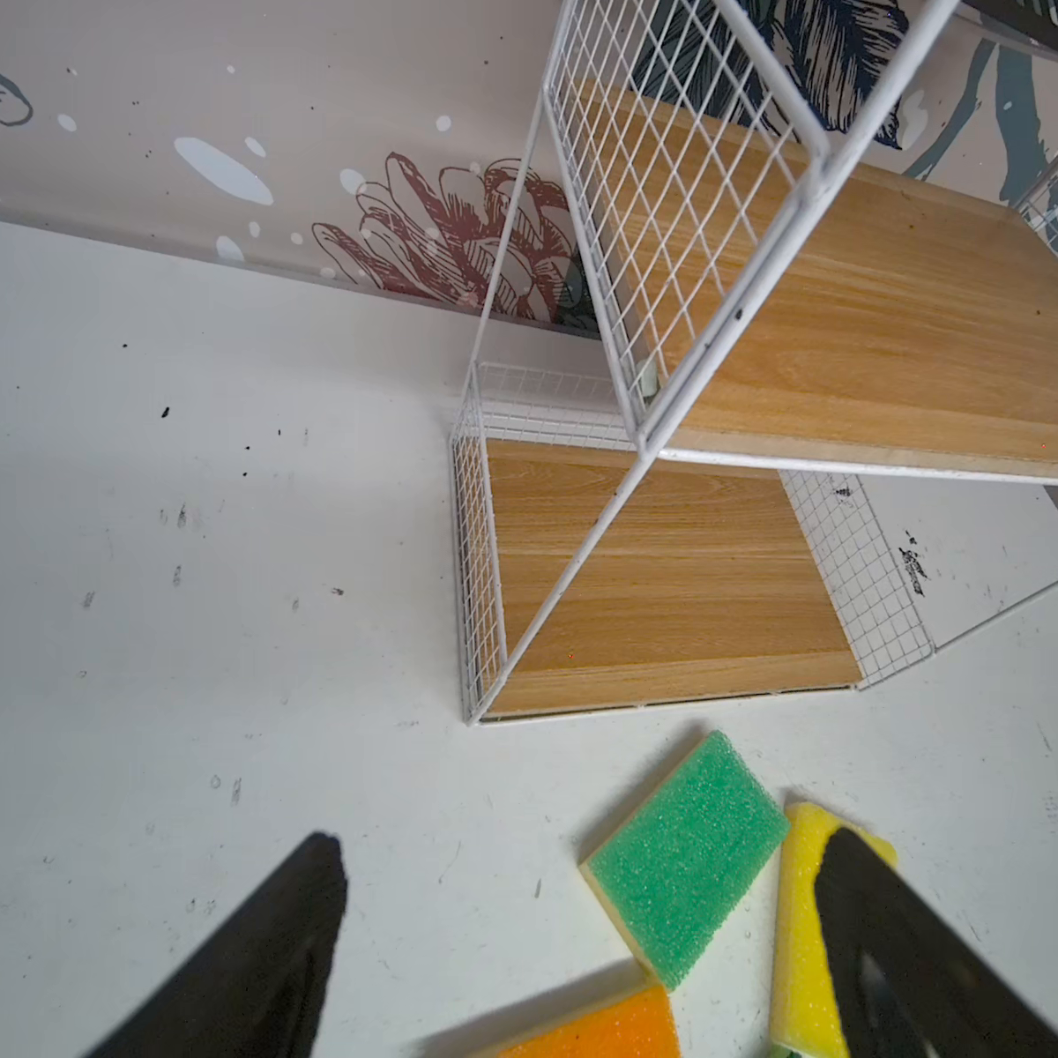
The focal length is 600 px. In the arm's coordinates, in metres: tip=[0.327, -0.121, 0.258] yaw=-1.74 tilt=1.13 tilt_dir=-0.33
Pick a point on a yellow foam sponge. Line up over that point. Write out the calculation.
Yellow foam sponge: pixel (812, 1001)
Going straight down, the gripper lands at: (394, 949)
Offset right in the picture ≈ 0.217 m
Offset up in the picture ≈ -0.020 m
Picture right, in the arm's axes = (cos(yaw), sin(yaw)) = (cos(-1.74), sin(-1.74)) = (-0.168, -0.986)
Picture up, in the arm's axes = (-sin(yaw), cos(yaw)) = (0.986, -0.168)
Move = offset right × picture right + offset up × picture up = 0.217 × (-0.168, -0.986) + (-0.020) × (0.986, -0.168) = (-0.056, -0.211) m
Goal = tip + move = (0.327, -0.121) + (-0.056, -0.211) = (0.271, -0.332) m
Distance to move = √((-0.056)² + (-0.211)²) = 0.218 m
Already lined up (within 0.02 m)? 0.218 ≥ 0.02, so no
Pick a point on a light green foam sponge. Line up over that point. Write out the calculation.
Light green foam sponge: pixel (671, 872)
Going straight down, the gripper lands at: (394, 949)
Offset right in the picture ≈ 0.139 m
Offset up in the picture ≈ 0.033 m
Picture right, in the arm's axes = (cos(yaw), sin(yaw)) = (cos(-1.74), sin(-1.74)) = (-0.168, -0.986)
Picture up, in the arm's axes = (-sin(yaw), cos(yaw)) = (0.986, -0.168)
Move = offset right × picture right + offset up × picture up = 0.139 × (-0.168, -0.986) + 0.033 × (0.986, -0.168) = (0.009, -0.143) m
Goal = tip + move = (0.327, -0.121) + (0.009, -0.143) = (0.336, -0.264) m
Distance to move = √(0.009² + (-0.143)²) = 0.143 m
Already lined up (within 0.02 m)? 0.143 ≥ 0.02, so no
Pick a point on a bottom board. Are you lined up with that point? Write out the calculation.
Bottom board: pixel (695, 611)
Going straight down, the gripper lands at: (394, 949)
Offset right in the picture ≈ 0.176 m
Offset up in the picture ≈ 0.188 m
Picture right, in the arm's axes = (cos(yaw), sin(yaw)) = (cos(-1.74), sin(-1.74)) = (-0.168, -0.986)
Picture up, in the arm's axes = (-sin(yaw), cos(yaw)) = (0.986, -0.168)
Move = offset right × picture right + offset up × picture up = 0.176 × (-0.168, -0.986) + 0.188 × (0.986, -0.168) = (0.156, -0.205) m
Goal = tip + move = (0.327, -0.121) + (0.156, -0.205) = (0.483, -0.326) m
Distance to move = √(0.156² + (-0.205)²) = 0.258 m
Lined up (within 0.02 m)? 0.258 ≥ 0.02, so no
